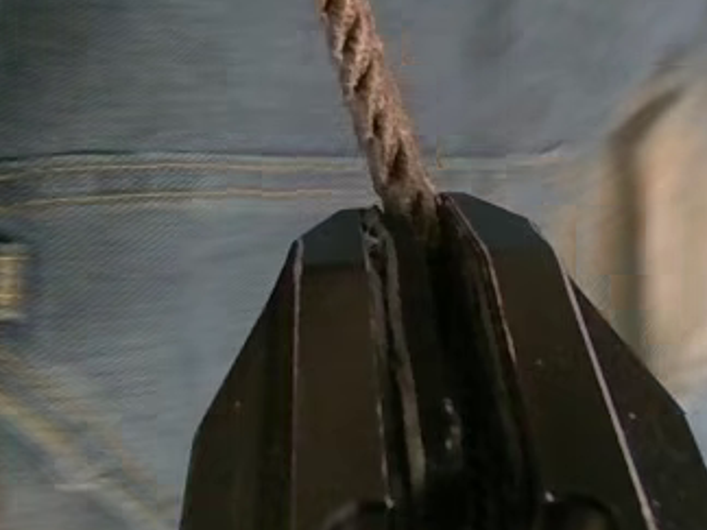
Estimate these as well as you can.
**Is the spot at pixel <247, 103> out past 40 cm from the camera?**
No

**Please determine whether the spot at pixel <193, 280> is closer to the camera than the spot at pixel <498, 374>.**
No

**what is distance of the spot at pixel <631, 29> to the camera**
29.1 cm

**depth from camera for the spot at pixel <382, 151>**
8.9 cm

